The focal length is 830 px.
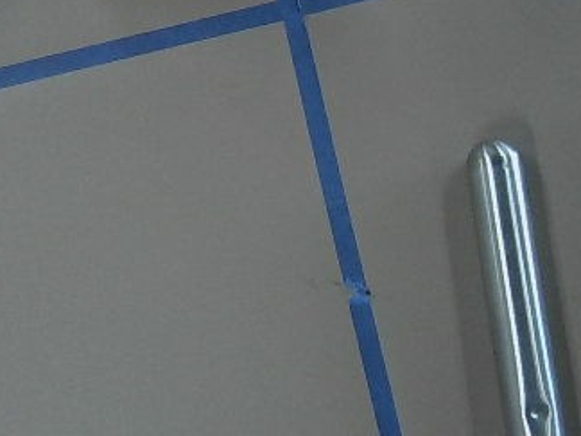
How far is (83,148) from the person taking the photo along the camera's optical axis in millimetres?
391

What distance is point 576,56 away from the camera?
0.384 meters

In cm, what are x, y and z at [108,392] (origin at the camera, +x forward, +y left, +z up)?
(39.3, 8.5, -8.2)

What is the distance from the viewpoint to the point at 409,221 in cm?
38.7

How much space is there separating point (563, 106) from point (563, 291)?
8.4cm

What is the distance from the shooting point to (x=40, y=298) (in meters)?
0.393

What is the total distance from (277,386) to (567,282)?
0.463 ft

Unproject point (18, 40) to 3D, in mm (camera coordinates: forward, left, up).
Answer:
(390, 129, 85)

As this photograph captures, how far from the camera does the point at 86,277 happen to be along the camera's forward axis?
1.287 ft

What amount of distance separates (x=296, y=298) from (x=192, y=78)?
0.114 metres

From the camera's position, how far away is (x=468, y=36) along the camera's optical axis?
38.5cm

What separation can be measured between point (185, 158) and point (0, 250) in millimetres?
98

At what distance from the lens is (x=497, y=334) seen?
0.376 meters

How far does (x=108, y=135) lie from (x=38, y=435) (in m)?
0.145

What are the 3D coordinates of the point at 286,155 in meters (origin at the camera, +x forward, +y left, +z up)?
(0.388, 0.002, 0.029)

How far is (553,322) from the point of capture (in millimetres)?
386

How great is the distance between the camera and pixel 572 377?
0.387 metres

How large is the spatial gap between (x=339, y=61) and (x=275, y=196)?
7.0cm
